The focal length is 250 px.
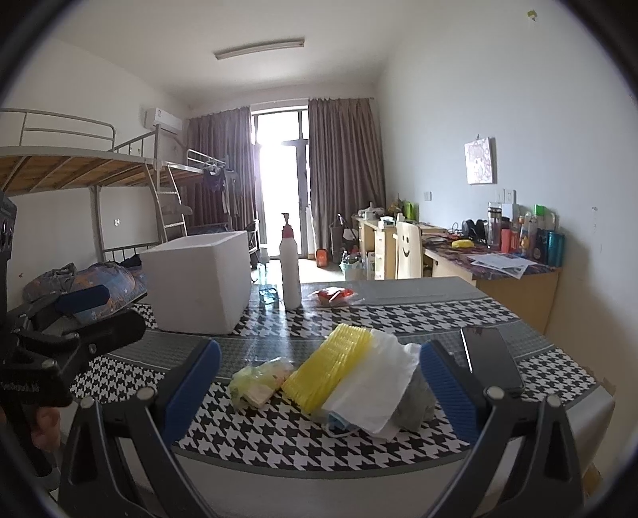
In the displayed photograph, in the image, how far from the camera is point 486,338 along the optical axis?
12.24 inches

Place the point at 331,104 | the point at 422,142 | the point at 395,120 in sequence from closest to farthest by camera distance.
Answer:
the point at 422,142 < the point at 395,120 < the point at 331,104

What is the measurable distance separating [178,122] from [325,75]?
97.74 inches

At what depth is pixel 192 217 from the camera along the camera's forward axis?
3.79 meters

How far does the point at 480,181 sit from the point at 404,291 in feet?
4.14

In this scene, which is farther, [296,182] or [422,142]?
[296,182]

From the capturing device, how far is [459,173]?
4.951ft

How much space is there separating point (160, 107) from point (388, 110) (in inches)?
137.27

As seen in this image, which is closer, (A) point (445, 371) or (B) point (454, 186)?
(A) point (445, 371)

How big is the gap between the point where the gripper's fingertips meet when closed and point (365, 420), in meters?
0.12

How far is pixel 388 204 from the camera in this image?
3.55 metres

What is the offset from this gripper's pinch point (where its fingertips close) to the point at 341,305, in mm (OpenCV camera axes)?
(47, 33, 386)

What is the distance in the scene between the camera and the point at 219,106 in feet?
10.83

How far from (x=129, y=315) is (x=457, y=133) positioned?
6.699 ft

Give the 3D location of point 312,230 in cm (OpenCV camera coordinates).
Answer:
(-11.7, -66.9, 395.1)

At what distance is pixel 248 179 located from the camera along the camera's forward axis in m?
3.62

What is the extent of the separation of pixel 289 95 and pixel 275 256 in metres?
2.83

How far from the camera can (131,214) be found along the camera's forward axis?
7.865 ft

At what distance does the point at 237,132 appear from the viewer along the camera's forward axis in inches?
135.25

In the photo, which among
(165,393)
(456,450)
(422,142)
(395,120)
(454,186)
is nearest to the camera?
(165,393)

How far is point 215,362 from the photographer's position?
0.325ft

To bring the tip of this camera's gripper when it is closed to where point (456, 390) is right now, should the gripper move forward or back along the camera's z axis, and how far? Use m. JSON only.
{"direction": "back", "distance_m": 0.059}

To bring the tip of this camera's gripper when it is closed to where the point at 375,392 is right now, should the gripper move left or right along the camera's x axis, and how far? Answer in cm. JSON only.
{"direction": "right", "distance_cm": 5.2}

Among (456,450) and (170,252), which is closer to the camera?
(456,450)

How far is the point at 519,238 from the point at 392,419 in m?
1.17

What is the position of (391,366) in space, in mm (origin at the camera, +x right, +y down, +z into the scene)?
(73, 96, 229)

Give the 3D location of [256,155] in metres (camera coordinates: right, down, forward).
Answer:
(-1.046, -1.938, 3.673)
